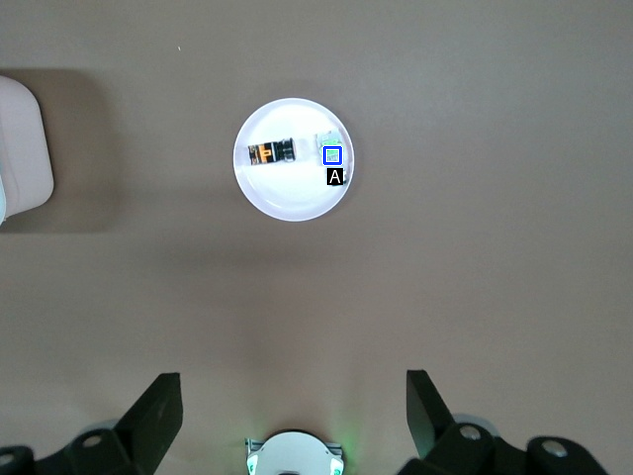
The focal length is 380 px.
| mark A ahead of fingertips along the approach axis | 0.418 m |
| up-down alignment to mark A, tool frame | up by 0.135 m |
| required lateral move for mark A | right |
